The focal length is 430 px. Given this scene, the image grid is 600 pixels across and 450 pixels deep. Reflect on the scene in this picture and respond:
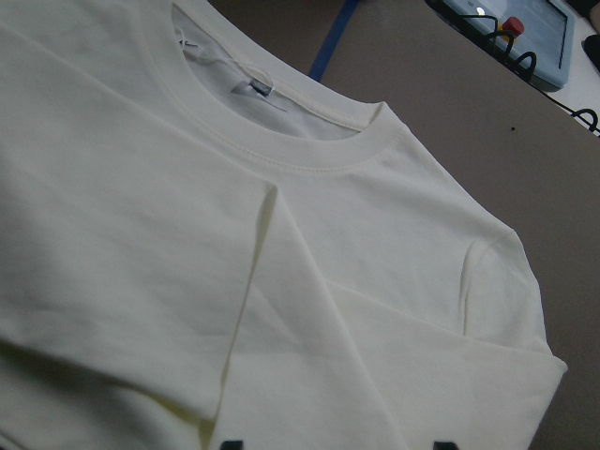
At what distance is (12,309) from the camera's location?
0.584 feet

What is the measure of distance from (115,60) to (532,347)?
328 mm

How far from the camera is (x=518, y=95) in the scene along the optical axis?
428 millimetres

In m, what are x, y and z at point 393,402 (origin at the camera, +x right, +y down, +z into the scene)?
(0.051, 0.100, 0.241)

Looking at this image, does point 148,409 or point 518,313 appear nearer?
point 148,409

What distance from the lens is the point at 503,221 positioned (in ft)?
1.132

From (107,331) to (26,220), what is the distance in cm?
6.2

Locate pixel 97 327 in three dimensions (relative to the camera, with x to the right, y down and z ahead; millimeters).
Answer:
(-88, 45, 187)

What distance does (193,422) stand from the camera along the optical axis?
190 mm

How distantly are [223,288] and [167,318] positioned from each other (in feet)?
0.104

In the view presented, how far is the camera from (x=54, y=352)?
0.581 feet

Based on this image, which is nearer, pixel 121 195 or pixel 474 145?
pixel 121 195

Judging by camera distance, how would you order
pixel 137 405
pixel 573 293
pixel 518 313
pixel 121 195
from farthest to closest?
pixel 573 293
pixel 518 313
pixel 121 195
pixel 137 405

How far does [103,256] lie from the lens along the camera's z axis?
0.202 m

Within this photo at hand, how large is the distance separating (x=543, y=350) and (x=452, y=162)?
0.502ft

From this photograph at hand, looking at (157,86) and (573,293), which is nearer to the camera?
(157,86)

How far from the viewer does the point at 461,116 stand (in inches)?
14.69

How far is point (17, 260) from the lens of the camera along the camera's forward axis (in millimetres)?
186

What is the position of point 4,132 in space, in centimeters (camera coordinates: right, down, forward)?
(-14.1, -4.3, 20.4)

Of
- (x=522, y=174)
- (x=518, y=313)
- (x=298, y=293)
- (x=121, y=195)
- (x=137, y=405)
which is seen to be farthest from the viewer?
(x=522, y=174)

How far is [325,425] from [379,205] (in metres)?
0.141

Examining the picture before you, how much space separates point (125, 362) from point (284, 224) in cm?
11.2

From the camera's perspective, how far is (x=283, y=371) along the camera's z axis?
21.9cm
